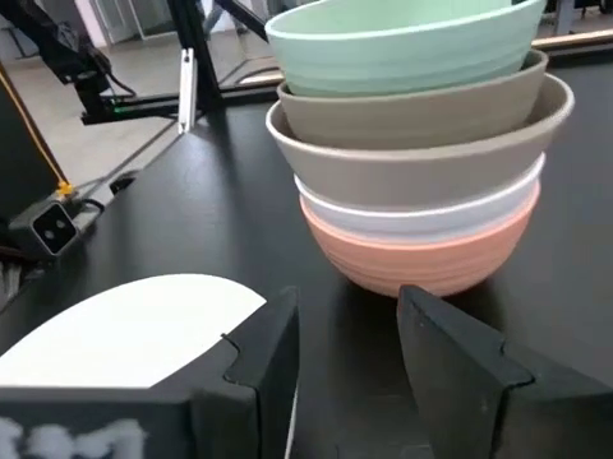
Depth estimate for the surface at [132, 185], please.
42.2 cm
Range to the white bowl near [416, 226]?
17.8 cm
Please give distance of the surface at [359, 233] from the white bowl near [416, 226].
2.8 cm
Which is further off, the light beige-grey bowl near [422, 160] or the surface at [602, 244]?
the surface at [602, 244]
